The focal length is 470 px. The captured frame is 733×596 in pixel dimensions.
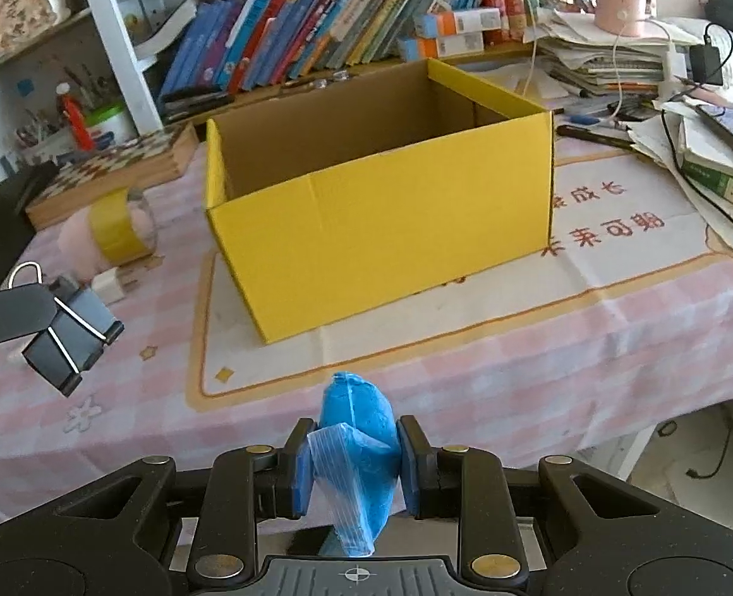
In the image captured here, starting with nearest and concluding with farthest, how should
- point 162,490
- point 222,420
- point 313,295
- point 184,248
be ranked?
point 162,490 < point 222,420 < point 313,295 < point 184,248

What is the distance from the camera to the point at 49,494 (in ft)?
1.071

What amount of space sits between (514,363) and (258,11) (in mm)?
725

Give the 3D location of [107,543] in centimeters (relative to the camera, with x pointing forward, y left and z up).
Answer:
(5.4, 3.8, -3.5)

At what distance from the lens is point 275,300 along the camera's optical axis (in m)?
0.315

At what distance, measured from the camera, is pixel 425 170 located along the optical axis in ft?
0.945

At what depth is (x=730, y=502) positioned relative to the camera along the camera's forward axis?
29.19 inches

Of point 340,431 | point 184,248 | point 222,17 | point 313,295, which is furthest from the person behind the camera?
point 222,17

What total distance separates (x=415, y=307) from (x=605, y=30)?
2.023 feet

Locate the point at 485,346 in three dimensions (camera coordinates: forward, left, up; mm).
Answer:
(302, -78, -31)

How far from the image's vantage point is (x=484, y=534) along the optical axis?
6.2 centimetres

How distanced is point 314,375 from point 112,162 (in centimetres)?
55.3

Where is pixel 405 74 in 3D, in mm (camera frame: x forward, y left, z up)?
(448, -40, 230)

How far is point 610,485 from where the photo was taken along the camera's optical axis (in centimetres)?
7.1

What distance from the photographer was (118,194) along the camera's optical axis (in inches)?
16.89

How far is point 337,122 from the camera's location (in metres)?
0.460

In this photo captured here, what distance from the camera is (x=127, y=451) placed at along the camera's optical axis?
298mm

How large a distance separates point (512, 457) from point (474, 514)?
31.8 cm

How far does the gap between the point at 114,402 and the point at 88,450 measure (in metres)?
0.044

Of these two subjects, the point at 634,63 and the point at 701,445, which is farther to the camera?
the point at 701,445

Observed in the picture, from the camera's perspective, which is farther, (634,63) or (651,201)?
(634,63)

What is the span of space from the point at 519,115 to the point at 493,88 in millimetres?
39

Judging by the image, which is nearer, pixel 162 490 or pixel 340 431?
pixel 162 490
